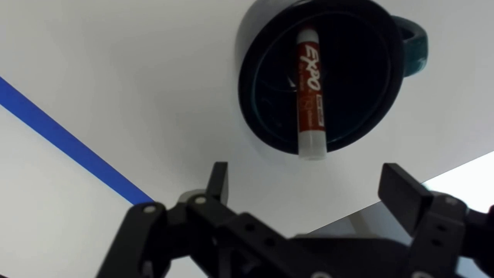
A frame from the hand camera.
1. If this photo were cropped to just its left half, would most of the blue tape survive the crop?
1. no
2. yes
2. yes
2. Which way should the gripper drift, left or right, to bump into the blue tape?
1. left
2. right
1. left
